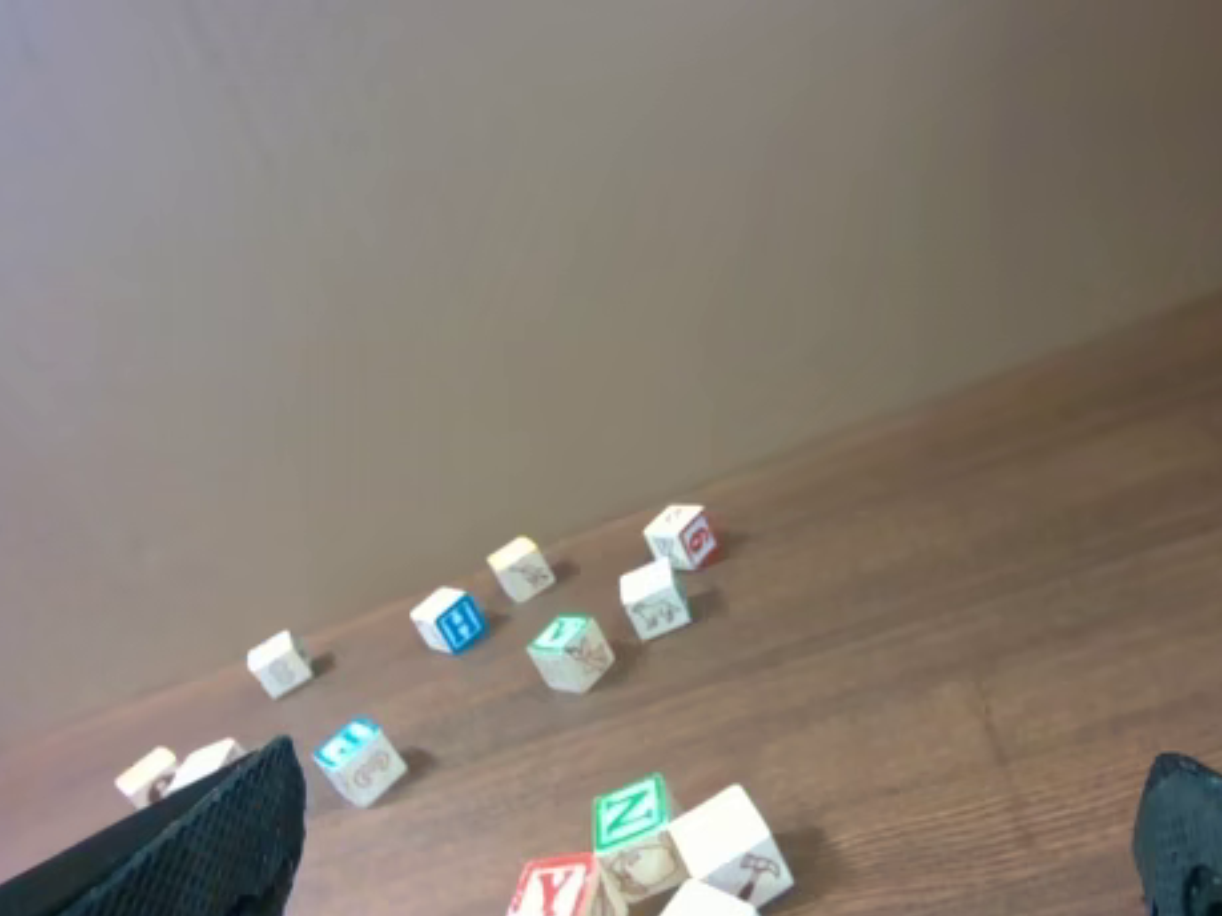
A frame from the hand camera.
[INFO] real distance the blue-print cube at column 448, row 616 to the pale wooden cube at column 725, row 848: 308 mm
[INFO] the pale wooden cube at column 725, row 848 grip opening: 31 mm
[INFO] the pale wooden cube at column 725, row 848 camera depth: 298 mm
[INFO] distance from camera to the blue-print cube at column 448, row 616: 548 mm
